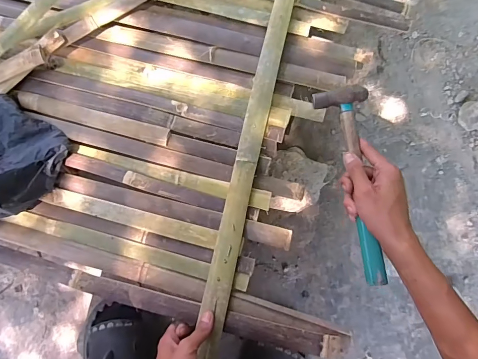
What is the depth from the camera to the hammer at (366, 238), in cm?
48.0
